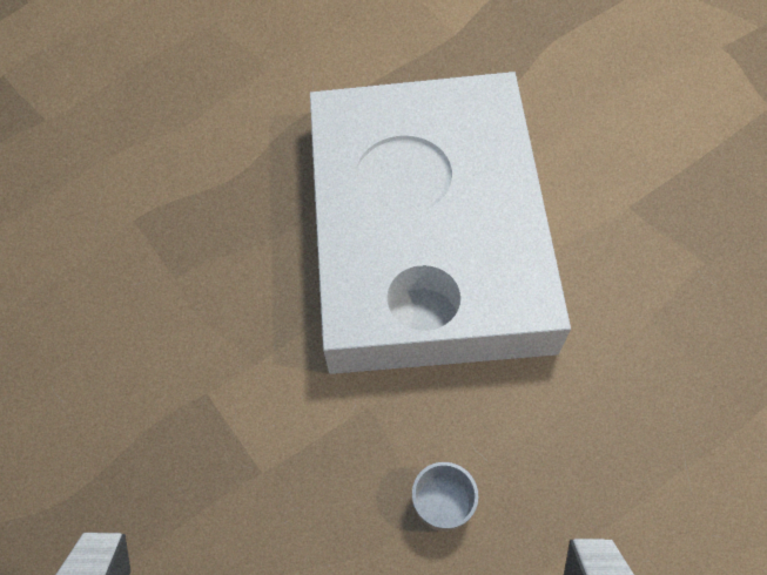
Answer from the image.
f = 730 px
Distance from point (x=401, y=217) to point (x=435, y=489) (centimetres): 14
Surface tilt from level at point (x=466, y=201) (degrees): 0
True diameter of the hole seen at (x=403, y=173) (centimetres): 5
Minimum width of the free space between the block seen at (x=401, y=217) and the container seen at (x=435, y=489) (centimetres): 6
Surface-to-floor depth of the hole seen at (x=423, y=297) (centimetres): 3
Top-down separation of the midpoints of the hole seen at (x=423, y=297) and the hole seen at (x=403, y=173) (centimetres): 8
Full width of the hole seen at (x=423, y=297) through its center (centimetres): 4
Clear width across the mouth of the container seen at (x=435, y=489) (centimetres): 3
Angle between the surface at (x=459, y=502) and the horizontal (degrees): 0
